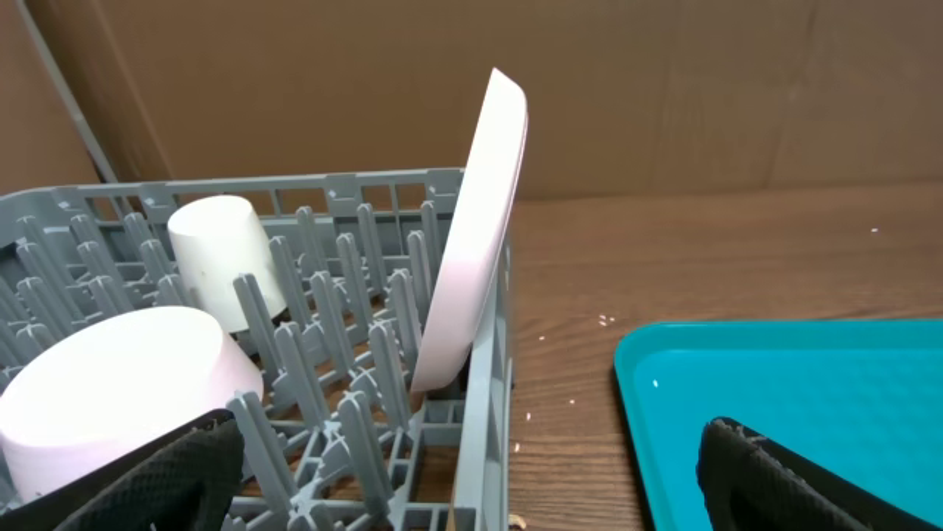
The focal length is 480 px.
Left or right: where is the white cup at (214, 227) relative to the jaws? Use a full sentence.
To grasp the white cup at (214, 227), the jaws have to slide left.
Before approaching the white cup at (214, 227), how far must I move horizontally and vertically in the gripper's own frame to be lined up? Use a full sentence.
In the end effector's frame, pointing the fingers straight at the white cup at (214, 227) calls for a shift of 18.2 cm left and 5.1 cm down.
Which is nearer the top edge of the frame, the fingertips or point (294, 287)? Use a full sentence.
Point (294, 287) is closer to the top edge than the fingertips.
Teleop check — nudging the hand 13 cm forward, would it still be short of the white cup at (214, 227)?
yes
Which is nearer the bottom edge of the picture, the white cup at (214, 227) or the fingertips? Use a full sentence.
The fingertips are closer to the bottom edge than the white cup at (214, 227).
